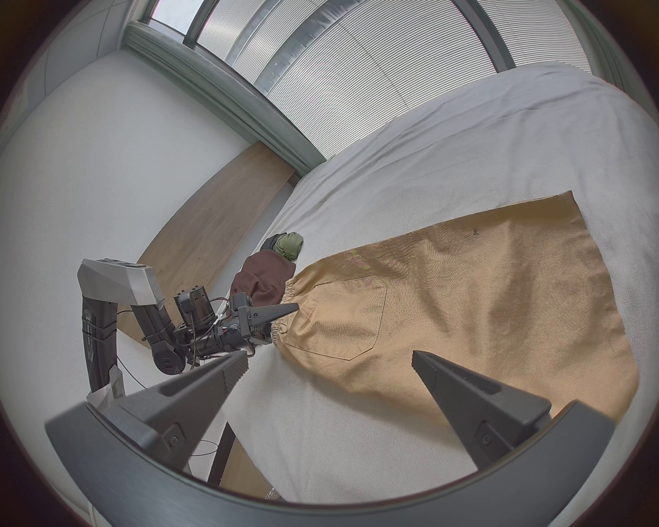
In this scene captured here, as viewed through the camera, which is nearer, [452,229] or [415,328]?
[415,328]

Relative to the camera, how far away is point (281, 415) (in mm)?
230

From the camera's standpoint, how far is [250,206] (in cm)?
104.4

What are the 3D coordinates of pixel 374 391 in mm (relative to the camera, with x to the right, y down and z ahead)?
(41, 115, 136)

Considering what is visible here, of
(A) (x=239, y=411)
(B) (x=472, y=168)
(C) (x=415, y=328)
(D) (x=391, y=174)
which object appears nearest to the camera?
(C) (x=415, y=328)

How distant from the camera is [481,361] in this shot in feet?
0.32

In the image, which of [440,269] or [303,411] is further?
[303,411]

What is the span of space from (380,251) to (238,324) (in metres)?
0.23

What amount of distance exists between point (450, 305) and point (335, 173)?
0.78m

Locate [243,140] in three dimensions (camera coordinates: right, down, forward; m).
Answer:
(-0.672, -0.968, 1.147)

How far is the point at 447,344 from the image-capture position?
0.13 meters

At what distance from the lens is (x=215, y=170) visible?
973mm

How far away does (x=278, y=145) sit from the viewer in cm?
114.5

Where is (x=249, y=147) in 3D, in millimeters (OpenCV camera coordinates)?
(-585, -859, 1099)

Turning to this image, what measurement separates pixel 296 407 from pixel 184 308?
23.6 centimetres

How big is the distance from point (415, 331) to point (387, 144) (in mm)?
684

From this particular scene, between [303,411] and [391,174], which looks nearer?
[303,411]

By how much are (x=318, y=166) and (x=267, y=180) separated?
1.254 feet

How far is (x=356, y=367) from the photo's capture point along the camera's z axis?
0.539 feet

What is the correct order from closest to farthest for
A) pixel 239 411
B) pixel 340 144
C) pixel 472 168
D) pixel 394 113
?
pixel 472 168 < pixel 239 411 < pixel 394 113 < pixel 340 144

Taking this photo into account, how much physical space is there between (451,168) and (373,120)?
3.251 feet

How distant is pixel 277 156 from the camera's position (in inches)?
48.99

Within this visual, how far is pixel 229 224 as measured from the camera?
933 mm
